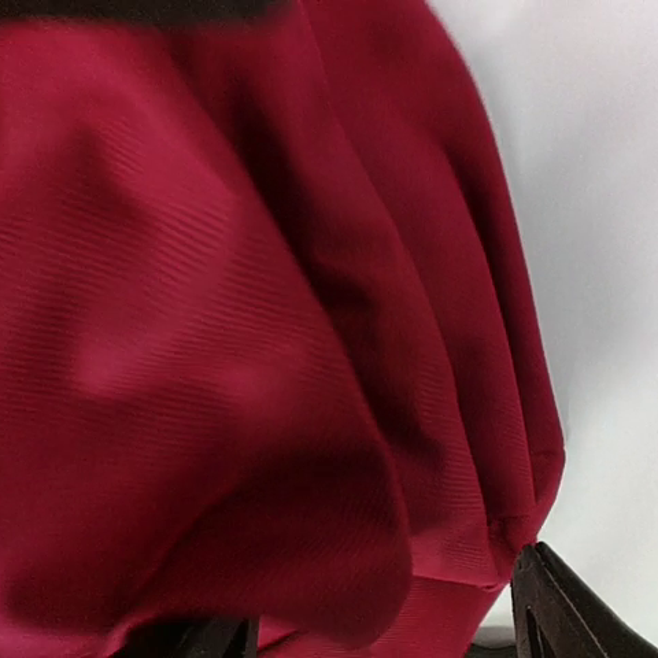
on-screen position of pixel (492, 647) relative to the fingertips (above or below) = Below
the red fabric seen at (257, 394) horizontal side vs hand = Left
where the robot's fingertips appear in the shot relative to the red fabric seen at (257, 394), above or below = Below
